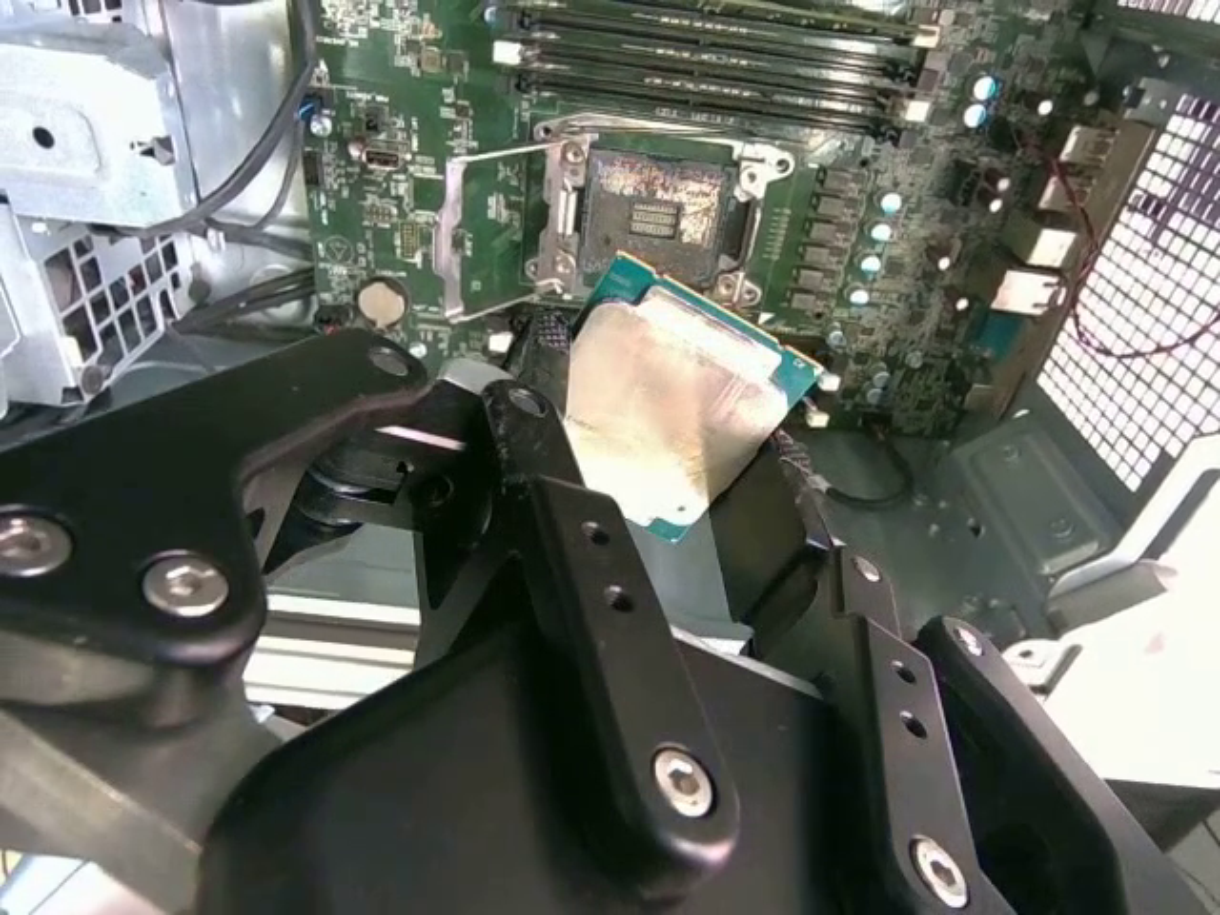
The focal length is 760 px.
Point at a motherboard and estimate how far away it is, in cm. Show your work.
Position in the image: (824, 166)
Edge pixels: (311, 218), (1070, 218)
Apparent size = 1070 − 311 = 759 px
Real size ≈ 30.3 cm
Distance = focal length × real size ÷ apparent size = 760 × 30.3 ÷ 759 = 30.3 cm
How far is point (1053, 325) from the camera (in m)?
0.300
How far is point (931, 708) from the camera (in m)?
0.087
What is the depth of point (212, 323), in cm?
35.1
